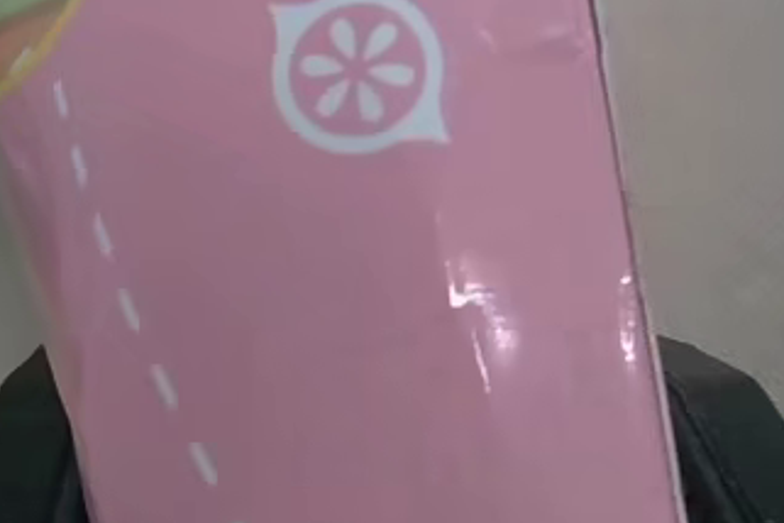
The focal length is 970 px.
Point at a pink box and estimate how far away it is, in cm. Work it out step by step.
Position in the image: (328, 314)
Opposite edges: (46, 336), (628, 230)
Size in the image = √((628 − 46)² + (336 − 230)²) = 592 px
True size ≈ 3.9 cm
Depth = focal length × true size / size in the image = 970 × 3.9 / 592 = 6.4 cm
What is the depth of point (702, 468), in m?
0.067
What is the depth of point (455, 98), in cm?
6.1
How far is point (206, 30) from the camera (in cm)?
6.5
